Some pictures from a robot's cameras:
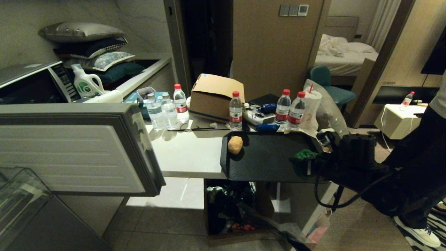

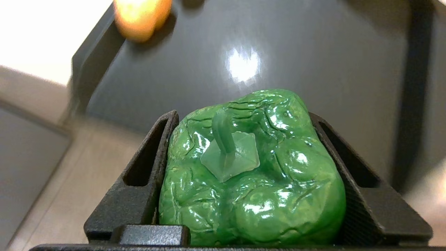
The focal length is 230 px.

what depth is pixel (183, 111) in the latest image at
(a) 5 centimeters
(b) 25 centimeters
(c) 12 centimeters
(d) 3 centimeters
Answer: b
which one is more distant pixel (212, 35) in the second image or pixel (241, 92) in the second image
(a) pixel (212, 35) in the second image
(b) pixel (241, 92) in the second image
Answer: a
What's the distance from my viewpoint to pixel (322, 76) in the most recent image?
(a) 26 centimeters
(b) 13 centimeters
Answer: a
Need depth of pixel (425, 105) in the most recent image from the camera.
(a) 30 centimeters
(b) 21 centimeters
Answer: b
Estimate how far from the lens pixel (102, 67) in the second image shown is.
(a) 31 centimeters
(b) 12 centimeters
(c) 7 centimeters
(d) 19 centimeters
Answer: a
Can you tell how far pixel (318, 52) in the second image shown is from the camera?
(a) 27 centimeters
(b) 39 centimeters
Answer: a
